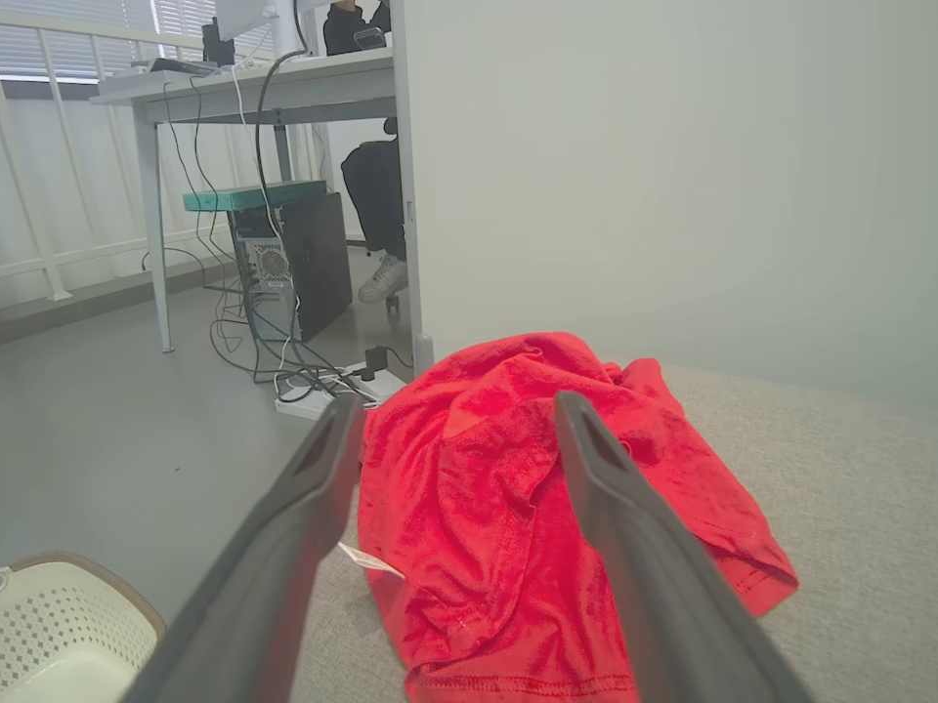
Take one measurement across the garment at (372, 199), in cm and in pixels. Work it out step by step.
Real size ≈ 33.3 cm
Opposite edges: (369, 142), (376, 250)
Size in the image = √((376 - 369)² + (250 - 142)²) = 108 px
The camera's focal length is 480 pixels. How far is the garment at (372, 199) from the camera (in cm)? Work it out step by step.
Distance from the camera = focal length × real size / size in the image = 480 × 33.3 / 108 = 148.0 cm
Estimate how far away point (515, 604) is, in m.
0.242
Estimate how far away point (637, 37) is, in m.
0.647
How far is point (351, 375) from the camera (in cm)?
130.3
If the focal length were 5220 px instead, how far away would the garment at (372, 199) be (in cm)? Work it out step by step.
Distance from the camera = focal length × real size / size in the image = 5220 × 33.3 / 108 = 1609.5 cm
